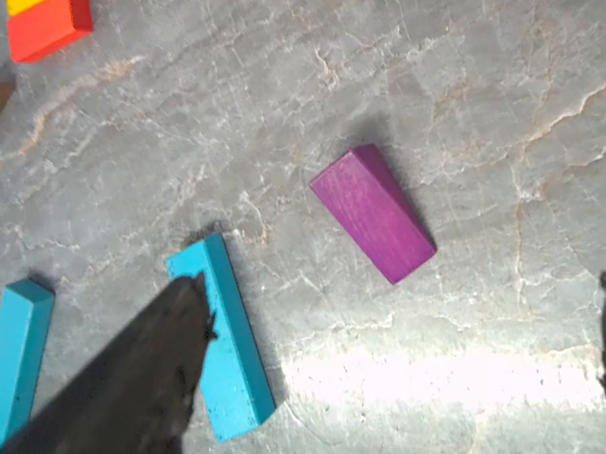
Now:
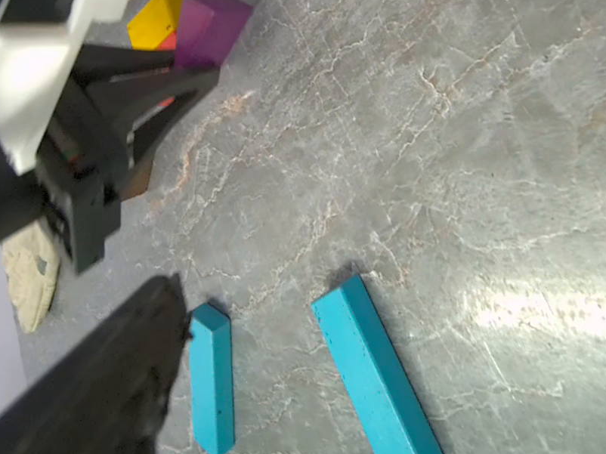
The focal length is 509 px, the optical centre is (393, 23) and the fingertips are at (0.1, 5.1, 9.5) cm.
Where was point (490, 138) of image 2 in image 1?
[366, 108]
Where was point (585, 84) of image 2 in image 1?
[446, 69]
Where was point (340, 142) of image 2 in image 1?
[227, 108]
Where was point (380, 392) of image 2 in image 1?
[225, 341]
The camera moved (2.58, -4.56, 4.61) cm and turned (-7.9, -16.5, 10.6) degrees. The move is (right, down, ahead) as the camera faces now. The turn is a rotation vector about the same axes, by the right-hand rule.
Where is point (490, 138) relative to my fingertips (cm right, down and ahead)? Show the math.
Match in image 1: (366, 108)
Lens distortion: small
Corrected for the turn = (366, 108) rotated by (7.9, 16.5, -10.6) degrees = (524, 28)
Parallax in y = 28 - 138 = -110 px
Pixels from centre = 28 - 23 = 5 px
Depth = (focal length * move down - pixels from centre * move ahead) / parallax = (509 * (-4.56) - 5 * 4.61) / (-110) = (-2321.04 - 23.05) / (-110) = -2344.09 / (-110) = 21.3 cm
Right of the camera: about 4.1 cm
Down from the camera: about 4.5 cm
From the fingertips = (right, down, depth) - fingertips = (4.1, 4.5, 21.3) - (0.1, 5.1, 9.5) = (4.0, -0.6, 11.8) cm
Between the fingers? no
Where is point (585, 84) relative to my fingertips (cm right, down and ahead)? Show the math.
Match in image 1: (446, 69)
Lens distortion: small
Corrected for the turn = (446, 69) rotated by (7.9, 16.5, -10.6) degrees = (604, -26)
Parallax in y = -26 - 84 = -110 px
Pixels from centre = -26 - 23 = -49 px
Depth = (focal length * move down - pixels from centre * move ahead) / parallax = (509 * (-4.56) - (-49) * 4.61) / (-110) = (-2321.04 - (-225.89)) / (-110) = -2095.15 / (-110) = 19.0 cm
Right of the camera: about 7.2 cm
Down from the camera: about 2.1 cm
From the fingertips = (right, down, depth) - fingertips = (7.2, 2.1, 19.0) - (0.1, 5.1, 9.5) = (7.1, -3.0, 9.5) cm
Between the fingers? no
